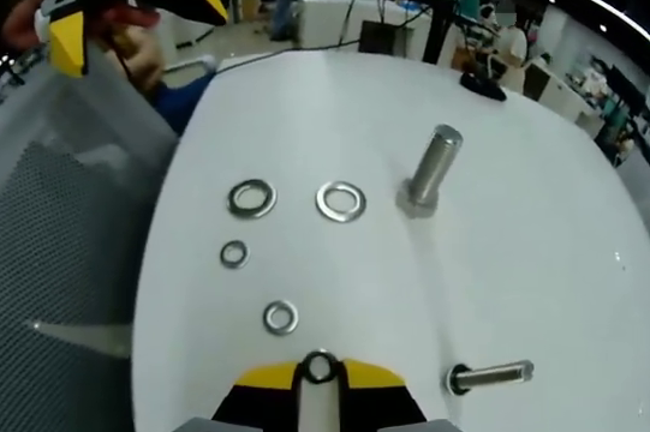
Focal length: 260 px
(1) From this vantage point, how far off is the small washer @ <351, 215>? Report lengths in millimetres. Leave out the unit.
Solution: 170
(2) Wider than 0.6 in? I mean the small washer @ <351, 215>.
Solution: Yes.
